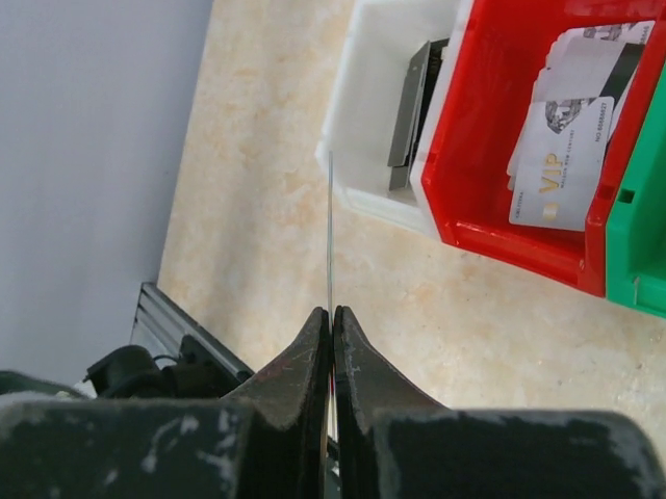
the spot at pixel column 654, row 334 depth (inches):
10.5
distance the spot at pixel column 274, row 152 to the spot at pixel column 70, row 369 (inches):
22.6
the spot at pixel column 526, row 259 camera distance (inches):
11.4
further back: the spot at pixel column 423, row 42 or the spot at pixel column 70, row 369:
spot at pixel column 70, row 369
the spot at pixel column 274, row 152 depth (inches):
22.8
